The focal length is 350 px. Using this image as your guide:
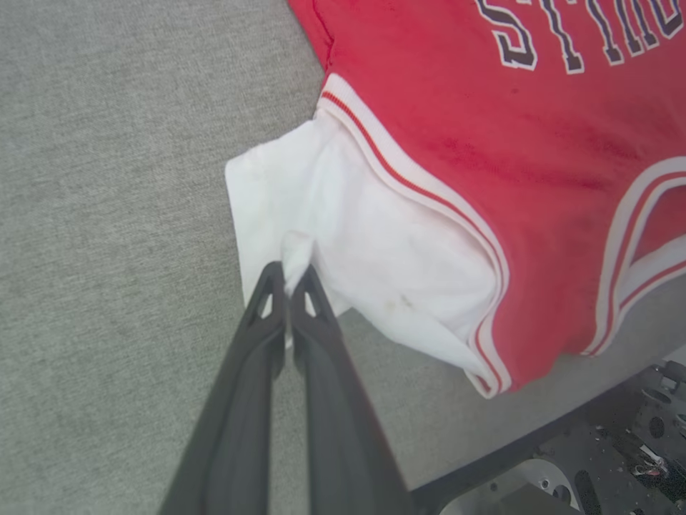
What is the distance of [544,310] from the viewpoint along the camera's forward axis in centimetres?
17.3

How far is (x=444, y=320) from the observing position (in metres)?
0.15

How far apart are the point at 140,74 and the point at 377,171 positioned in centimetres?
11.2

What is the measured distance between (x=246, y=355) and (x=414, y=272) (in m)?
0.10

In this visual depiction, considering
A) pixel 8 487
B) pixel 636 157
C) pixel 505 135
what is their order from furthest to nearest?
1. pixel 636 157
2. pixel 505 135
3. pixel 8 487

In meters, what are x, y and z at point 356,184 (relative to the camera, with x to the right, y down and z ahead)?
(0.005, -0.032, 0.153)

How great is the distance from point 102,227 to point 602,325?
23.6 centimetres

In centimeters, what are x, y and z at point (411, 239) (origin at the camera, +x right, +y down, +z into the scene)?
(2.9, -0.8, 15.6)

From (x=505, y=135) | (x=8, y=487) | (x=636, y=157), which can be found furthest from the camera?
(x=636, y=157)

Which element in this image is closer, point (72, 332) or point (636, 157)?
point (72, 332)

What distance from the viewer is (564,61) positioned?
7.64 inches

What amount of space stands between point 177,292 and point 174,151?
0.06m

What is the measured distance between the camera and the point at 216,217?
14.3 centimetres

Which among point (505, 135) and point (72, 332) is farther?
point (505, 135)

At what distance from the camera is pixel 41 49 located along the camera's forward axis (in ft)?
0.42

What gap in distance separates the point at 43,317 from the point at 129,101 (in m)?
0.10

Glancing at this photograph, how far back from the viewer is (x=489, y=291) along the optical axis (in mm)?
161

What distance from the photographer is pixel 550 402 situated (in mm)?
194

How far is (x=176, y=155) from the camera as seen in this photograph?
139 mm

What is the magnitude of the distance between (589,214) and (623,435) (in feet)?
1.32

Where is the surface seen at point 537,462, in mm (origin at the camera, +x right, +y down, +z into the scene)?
(216, 229, 412)

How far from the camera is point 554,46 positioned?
19.4 centimetres

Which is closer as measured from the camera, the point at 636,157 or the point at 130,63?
the point at 130,63
